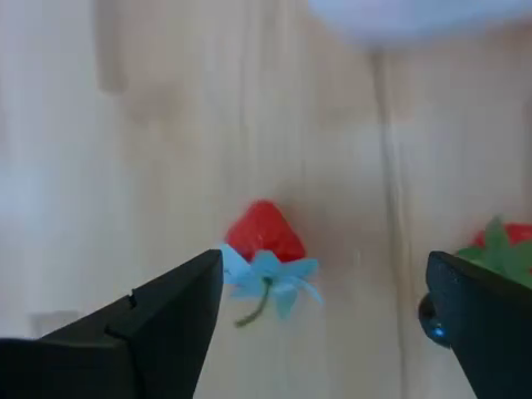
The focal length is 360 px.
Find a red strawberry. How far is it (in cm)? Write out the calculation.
Pixel: (262, 232)
Endpoints: (243, 216), (288, 260)
Span in the image = sqrt((288 - 243)**2 + (260 - 216)**2) = 63 px
Real span ~ 2.6 cm
Distance from the camera = focal length * real span / span in the image = 360 * 2.6 / 63 = 14.9 cm
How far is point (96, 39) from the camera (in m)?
0.174
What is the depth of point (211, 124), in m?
0.169
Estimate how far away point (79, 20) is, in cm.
17.5
